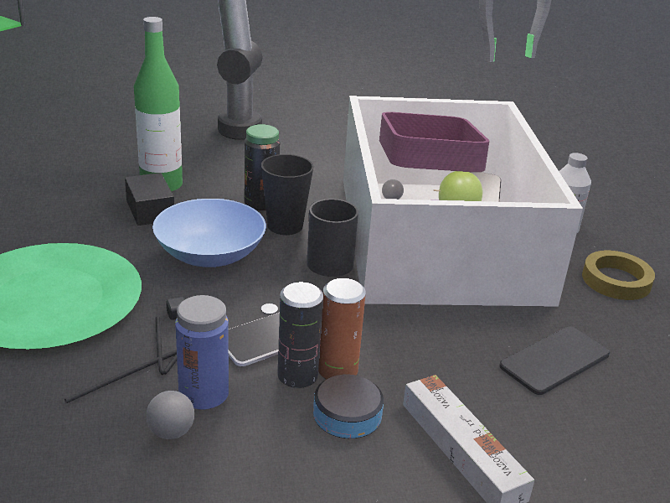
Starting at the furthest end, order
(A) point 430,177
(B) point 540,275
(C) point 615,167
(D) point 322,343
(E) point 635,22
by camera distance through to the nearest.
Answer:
1. (E) point 635,22
2. (C) point 615,167
3. (A) point 430,177
4. (B) point 540,275
5. (D) point 322,343

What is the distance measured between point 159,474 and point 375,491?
0.797 feet

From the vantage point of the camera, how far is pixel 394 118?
1.45m

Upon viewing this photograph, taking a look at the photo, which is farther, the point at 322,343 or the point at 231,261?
the point at 231,261

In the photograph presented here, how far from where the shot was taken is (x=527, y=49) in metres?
1.54

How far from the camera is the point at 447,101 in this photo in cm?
149.8

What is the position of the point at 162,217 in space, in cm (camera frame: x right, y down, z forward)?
(-27.5, -5.4, 132.8)

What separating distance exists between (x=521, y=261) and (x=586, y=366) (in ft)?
0.59

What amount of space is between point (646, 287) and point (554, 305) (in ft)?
0.51

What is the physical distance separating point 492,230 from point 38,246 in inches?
27.32

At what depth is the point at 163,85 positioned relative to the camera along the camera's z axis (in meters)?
1.40

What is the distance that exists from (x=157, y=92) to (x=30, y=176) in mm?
312

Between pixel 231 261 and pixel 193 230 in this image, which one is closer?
pixel 231 261

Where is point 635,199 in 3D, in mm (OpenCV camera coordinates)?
(573, -98, 1587)

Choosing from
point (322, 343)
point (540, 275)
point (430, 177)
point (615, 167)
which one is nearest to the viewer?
point (322, 343)

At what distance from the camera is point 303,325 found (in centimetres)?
101.3

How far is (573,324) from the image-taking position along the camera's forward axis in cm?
122.9

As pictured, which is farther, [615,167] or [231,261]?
[615,167]

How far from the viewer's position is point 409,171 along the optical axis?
1561 millimetres

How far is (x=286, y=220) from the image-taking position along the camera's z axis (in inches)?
54.14

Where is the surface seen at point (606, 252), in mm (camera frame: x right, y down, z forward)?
(446, 2, 1364)

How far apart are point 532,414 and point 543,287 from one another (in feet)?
0.82

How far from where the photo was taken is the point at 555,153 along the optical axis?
1.75 metres
